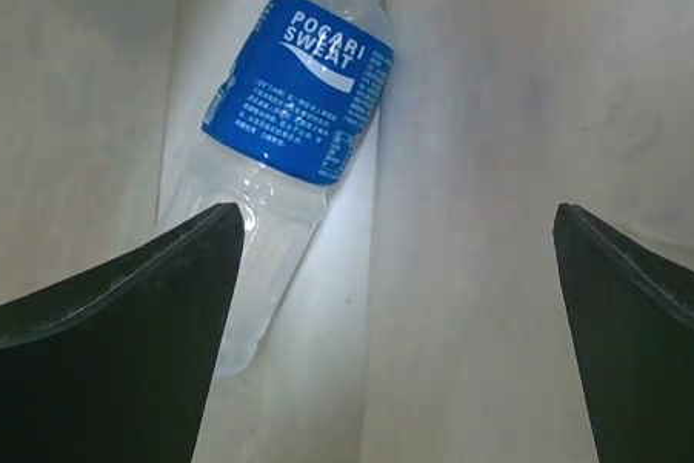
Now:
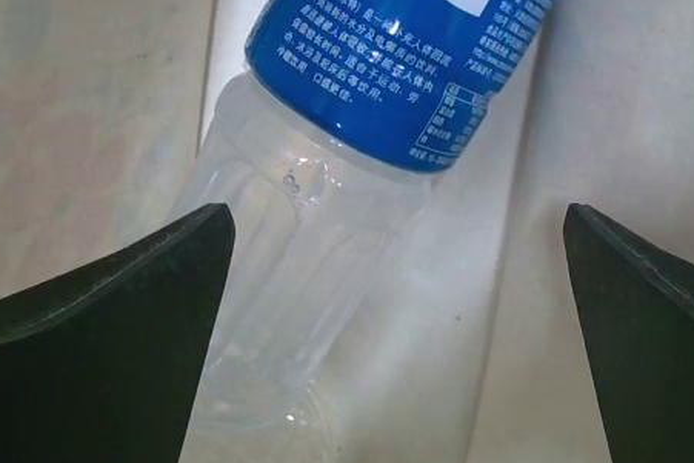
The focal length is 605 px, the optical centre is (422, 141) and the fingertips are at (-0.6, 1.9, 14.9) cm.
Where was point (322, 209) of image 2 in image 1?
[268, 212]
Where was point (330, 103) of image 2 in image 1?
[271, 149]
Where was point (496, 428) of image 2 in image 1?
[384, 387]
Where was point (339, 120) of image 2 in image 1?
[276, 158]
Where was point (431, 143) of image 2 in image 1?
[329, 166]
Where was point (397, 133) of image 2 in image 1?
[311, 161]
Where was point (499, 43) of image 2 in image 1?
[360, 106]
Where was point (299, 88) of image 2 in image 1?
[250, 142]
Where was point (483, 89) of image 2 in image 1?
[354, 133]
